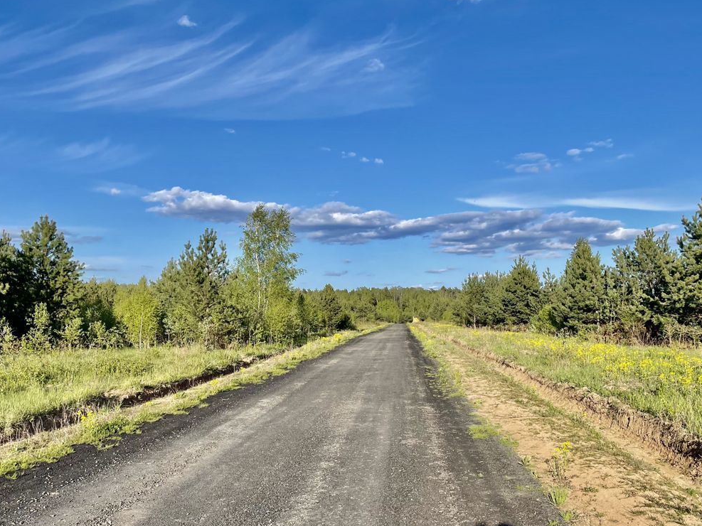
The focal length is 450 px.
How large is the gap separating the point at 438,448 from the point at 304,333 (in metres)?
42.2

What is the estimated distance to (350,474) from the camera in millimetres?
6552

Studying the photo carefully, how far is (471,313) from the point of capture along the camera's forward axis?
248ft

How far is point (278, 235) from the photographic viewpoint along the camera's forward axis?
3592 centimetres

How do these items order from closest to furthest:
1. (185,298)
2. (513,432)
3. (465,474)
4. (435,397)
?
(465,474) < (513,432) < (435,397) < (185,298)

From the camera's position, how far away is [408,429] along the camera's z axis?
9106 millimetres

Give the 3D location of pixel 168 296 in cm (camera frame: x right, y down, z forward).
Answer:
(-1708, 316, 4242)

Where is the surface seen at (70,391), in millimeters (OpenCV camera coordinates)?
(-7447, 3410, 12145)

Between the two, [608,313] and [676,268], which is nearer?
[676,268]

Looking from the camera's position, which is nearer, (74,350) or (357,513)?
(357,513)

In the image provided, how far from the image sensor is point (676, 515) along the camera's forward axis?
500 cm

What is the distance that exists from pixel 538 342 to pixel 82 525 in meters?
21.4

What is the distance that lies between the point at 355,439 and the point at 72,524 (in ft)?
15.2

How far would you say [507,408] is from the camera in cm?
1071

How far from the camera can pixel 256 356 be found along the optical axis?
25009mm

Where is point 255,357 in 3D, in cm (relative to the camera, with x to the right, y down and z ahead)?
(-512, 510, 2432)

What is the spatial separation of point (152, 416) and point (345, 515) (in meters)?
6.60

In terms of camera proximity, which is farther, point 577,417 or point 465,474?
point 577,417

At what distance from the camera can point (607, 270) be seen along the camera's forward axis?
37013 millimetres

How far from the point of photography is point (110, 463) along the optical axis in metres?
7.07

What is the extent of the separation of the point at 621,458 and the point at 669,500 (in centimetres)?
155

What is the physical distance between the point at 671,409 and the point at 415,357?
57.1 feet

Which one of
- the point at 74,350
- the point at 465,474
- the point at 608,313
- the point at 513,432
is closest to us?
the point at 465,474
